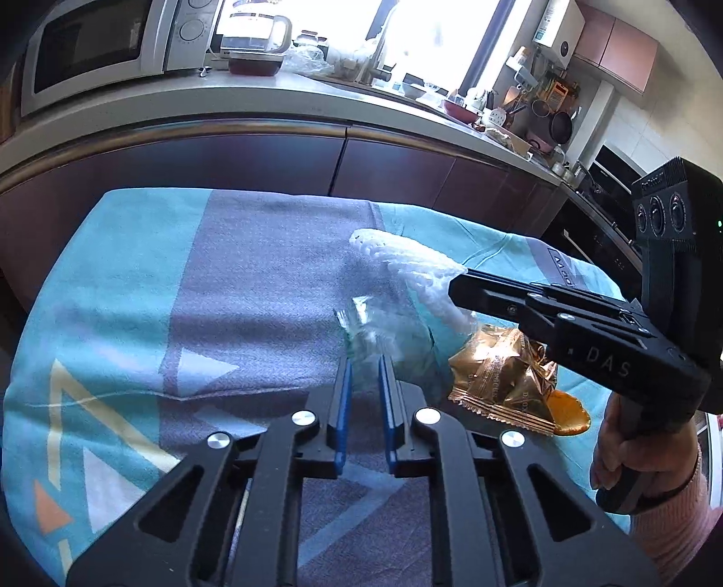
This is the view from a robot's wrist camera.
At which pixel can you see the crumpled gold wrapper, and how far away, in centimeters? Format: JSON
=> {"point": [497, 379], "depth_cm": 13.7}
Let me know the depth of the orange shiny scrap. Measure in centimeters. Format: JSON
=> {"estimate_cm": 15.2}
